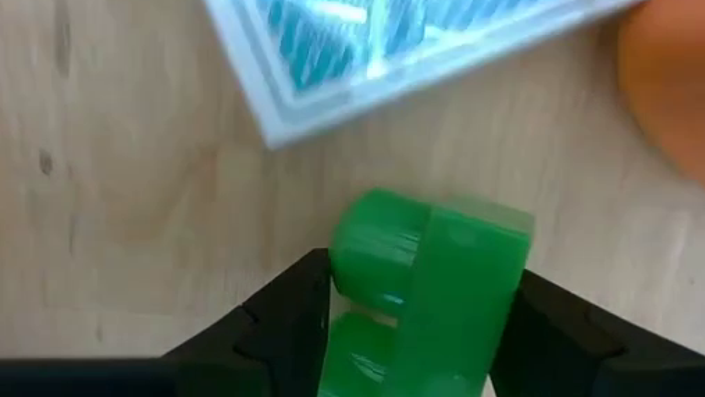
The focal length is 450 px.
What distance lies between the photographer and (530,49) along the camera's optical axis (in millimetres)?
115

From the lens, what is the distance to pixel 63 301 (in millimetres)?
107

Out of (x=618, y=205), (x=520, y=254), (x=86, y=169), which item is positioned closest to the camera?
(x=520, y=254)

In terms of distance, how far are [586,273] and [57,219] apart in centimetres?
14.4

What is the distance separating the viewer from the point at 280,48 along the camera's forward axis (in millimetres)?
85

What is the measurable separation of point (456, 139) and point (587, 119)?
39 mm

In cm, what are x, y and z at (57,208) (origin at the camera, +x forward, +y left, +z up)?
(10.1, 6.7, -0.2)

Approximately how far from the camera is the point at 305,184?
11.2cm

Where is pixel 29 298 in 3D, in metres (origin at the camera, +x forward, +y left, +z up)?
(0.105, 0.076, -0.023)

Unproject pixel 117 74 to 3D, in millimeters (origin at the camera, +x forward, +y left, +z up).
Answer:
(97, 51, 27)

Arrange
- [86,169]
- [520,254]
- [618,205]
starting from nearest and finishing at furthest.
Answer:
[520,254]
[86,169]
[618,205]

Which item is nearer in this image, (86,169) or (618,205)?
(86,169)

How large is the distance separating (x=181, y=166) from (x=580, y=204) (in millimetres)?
109

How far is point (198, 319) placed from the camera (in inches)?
4.53

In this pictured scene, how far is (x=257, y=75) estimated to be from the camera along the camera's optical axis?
3.35 inches

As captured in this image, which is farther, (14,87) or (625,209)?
(625,209)

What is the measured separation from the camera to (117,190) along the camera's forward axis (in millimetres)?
103

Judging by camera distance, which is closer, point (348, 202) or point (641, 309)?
point (348, 202)

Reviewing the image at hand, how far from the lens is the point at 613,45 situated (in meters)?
0.12

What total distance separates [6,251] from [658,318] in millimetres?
187

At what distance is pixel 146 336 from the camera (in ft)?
0.37

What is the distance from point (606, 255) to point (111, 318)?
14.0cm
